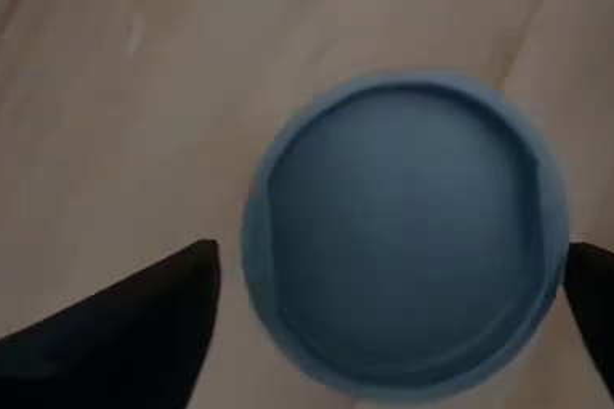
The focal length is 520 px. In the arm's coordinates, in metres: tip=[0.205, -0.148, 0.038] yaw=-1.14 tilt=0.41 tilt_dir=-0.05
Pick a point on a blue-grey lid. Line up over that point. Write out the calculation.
Blue-grey lid: pixel (406, 236)
Going straight down, the gripper lands at: (402, 269)
Gap right in the picture ≈ -0.001 m
Gap up in the picture ≈ 0.008 m
Picture right, in the arm's axes = (cos(yaw), sin(yaw)) = (cos(-1.14), sin(-1.14)) = (0.418, -0.909)
Picture up, in the arm's axes = (-sin(yaw), cos(yaw)) = (0.909, 0.418)
Move = gap right × picture right + gap up × picture up = -0.001 × (0.418, -0.909) + 0.008 × (0.909, 0.418) = (0.007, 0.004) m
Target = tip + move = (0.205, -0.148) + (0.007, 0.004) = (0.212, -0.144) m
Length of the move = √(0.007² + 0.004²) = 0.008 m
Lined up before moving (within 0.02 m)? 0.008 < 0.02, so yes
